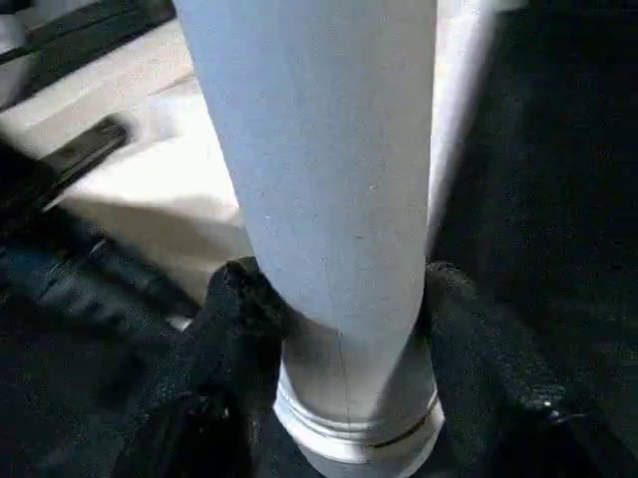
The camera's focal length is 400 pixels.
the depth at the long tapered white tubular leg at (319, 179)?
Answer: 6.3 cm
How far is the spot at pixel (94, 443) from where the picture was taken?
Answer: 18.3 cm
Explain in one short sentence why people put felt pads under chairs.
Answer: Felt pads keep chairs from scratching the floor.
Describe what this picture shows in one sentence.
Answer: A close-up of a pale tapered tube, held between two dark gripper fingers, with a ringed band near its lower end and a blurry light and dark background.
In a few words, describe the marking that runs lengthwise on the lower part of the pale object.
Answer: A thin dark line
Depth to the spot at pixel (391, 360), please.
Answer: 8.8 cm
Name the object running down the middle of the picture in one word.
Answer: Tube
